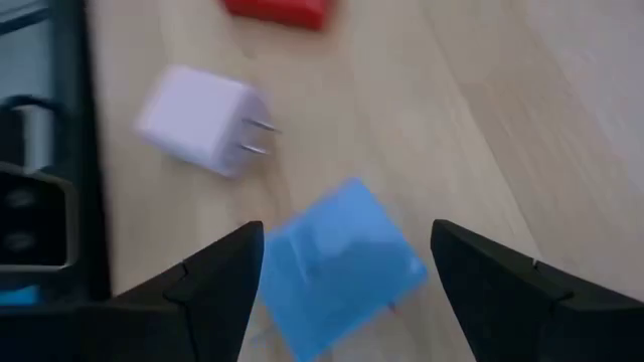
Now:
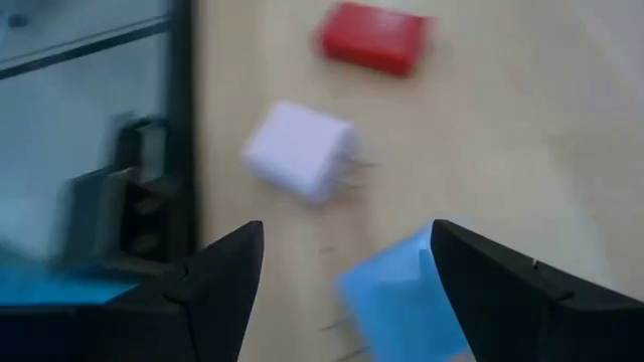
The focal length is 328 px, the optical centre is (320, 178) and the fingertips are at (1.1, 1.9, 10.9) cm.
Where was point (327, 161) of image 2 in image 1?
[225, 129]
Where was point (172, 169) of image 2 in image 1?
[66, 153]
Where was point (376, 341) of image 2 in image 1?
[280, 318]
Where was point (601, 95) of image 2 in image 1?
[512, 37]
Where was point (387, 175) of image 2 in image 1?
[297, 139]
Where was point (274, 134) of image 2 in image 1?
[166, 104]
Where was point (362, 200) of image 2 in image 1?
[273, 168]
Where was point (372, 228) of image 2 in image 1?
[284, 198]
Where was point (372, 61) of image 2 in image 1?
[281, 16]
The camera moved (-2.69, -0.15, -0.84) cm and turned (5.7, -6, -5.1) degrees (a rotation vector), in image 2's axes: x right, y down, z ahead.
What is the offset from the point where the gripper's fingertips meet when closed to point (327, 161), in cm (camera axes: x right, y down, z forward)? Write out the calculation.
In image 1: (225, 129)
Lens distortion: small
Without the rotation = (225, 129) rotated by (-5.7, 6, 5.1) degrees = (265, 156)
Shift in x = 265 - 327 = -62 px
Pixels from centre = 265 - 320 = -55 px
Depth = (focal length × move right - pixels from centre × move ahead) / shift = (328 × (-2.69) - (-55) × (-0.84)) / (-62) = (-882.32 - 46.2) / (-62) = -928.52 / (-62) = 15.0 cm
Right of the camera = (x - centre x) × depth / focal length = (327 - 320) × 15.0 / 328 = 0.3 cm
Down from the camera = (y - centre y) × depth / focal length = (161 - 178) × 15.0 / 328 = -0.8 cm
Offset = (right, down, depth) - fingertips = (0.3, -0.8, 15.0) - (1.1, 1.9, 10.9) = (-0.8, -2.7, 4.1) cm
Would the fingertips close on that exact spot? no
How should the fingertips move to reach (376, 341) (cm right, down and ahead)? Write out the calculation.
In image 1: (280, 318)
Lens distortion: small
Without the rotation = (280, 318) rotated by (-5.7, 6, 5.1) degrees = (299, 354)
Shift in x = 299 - 376 = -77 px
Pixels from centre = 299 - 320 = -21 px
Depth = (focal length × move right - pixels from centre × move ahead) / shift = (328 × (-2.69) - (-21) × (-0.84)) / (-77) = (-882.32 - 17.64) / (-77) = -899.96 / (-77) = 11.7 cm
Right of the camera = (x - centre x) × depth / focal length = (376 - 320) × 11.7 / 328 = 2.0 cm
Down from the camera = (y - centre y) × depth / focal length = (341 - 178) × 11.7 / 328 = 5.8 cm
Offset = (right, down, depth) - fingertips = (2.0, 5.8, 11.7) - (1.1, 1.9, 10.9) = (0.9, 3.9, 0.8) cm
Would the fingertips close on that exact spot? no
